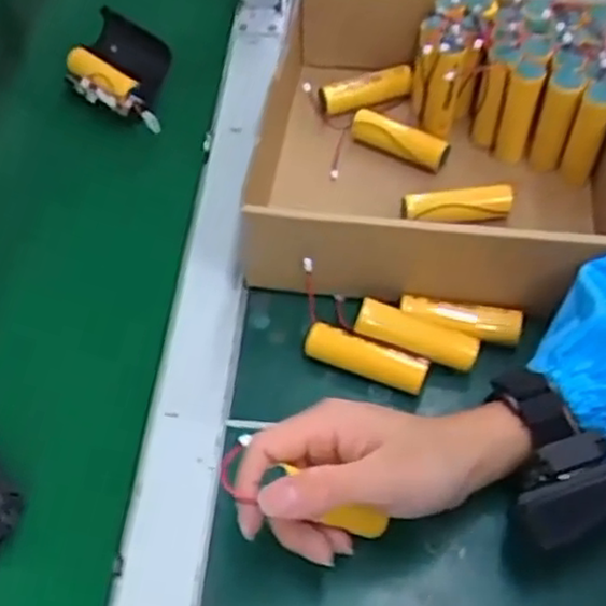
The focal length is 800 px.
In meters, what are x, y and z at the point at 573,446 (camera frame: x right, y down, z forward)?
(0.129, 0.068, 0.384)

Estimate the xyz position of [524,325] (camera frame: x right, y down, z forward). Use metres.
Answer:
(0.134, 0.014, 0.492)

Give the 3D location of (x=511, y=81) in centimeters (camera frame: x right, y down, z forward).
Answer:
(14.0, -14.8, 55.3)

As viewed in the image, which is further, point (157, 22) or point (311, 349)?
point (157, 22)

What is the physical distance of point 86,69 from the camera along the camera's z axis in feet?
2.05

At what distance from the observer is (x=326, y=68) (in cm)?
64.6

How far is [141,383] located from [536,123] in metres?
0.54

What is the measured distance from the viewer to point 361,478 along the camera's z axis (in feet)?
1.20

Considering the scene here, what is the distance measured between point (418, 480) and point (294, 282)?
0.587ft

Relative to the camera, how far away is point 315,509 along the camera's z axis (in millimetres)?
361

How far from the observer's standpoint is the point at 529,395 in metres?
0.41

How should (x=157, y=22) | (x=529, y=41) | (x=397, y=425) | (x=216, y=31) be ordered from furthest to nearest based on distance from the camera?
(x=157, y=22) > (x=216, y=31) > (x=529, y=41) > (x=397, y=425)

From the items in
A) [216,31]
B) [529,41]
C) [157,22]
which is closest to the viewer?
[529,41]

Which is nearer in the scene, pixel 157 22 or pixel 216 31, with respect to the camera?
pixel 216 31

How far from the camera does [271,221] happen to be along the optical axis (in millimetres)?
469

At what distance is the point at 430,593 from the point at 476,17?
386mm

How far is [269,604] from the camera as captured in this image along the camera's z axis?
0.41 meters

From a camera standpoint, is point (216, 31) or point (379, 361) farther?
point (216, 31)

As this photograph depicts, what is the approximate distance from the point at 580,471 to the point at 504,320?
0.411 ft

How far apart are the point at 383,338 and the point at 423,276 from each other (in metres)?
0.05

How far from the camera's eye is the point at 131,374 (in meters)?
0.91

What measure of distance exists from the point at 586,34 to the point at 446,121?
10.5 cm

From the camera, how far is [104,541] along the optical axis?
90.4 centimetres
